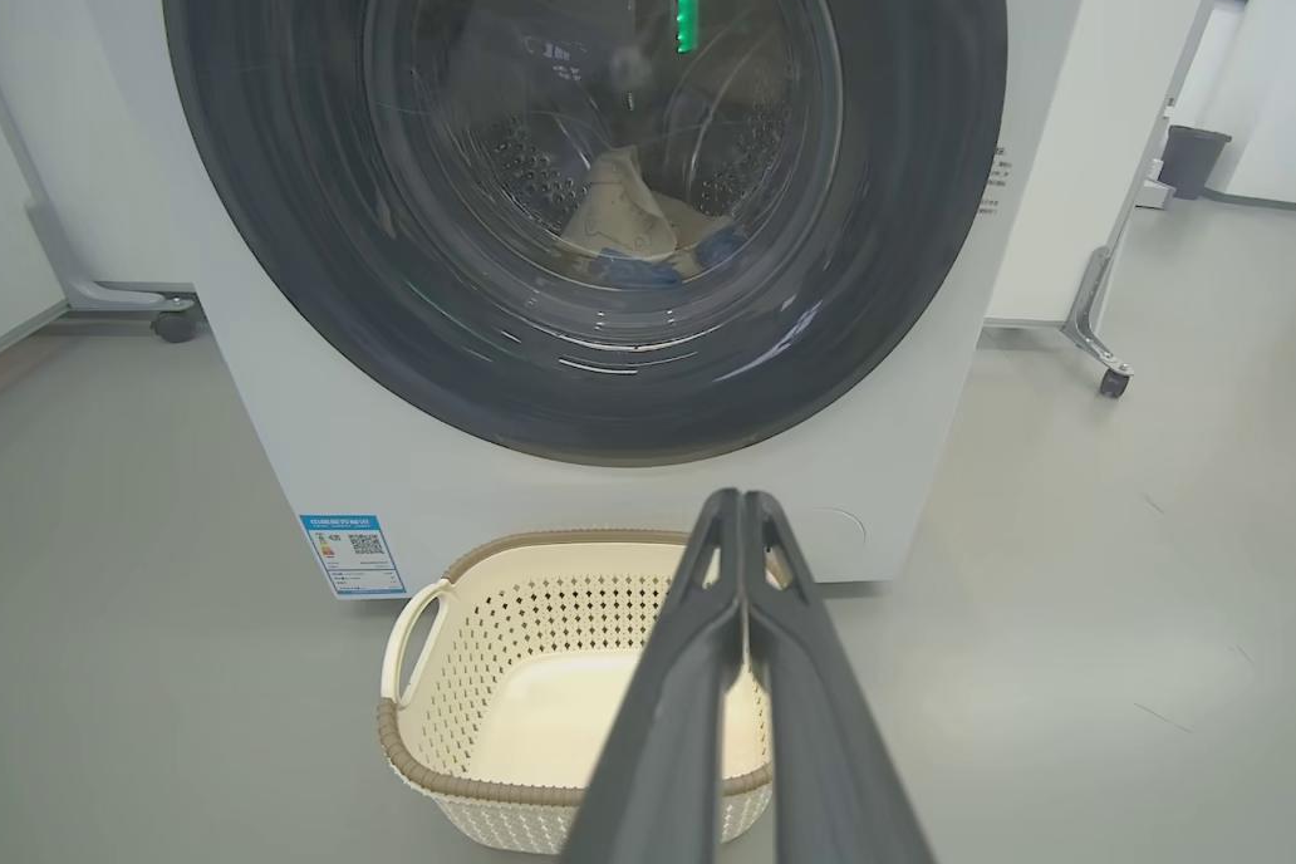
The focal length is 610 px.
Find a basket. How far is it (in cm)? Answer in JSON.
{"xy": [495, 723], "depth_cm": 48.3}
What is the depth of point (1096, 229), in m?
1.062
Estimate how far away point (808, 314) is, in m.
0.427
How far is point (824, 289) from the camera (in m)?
0.423
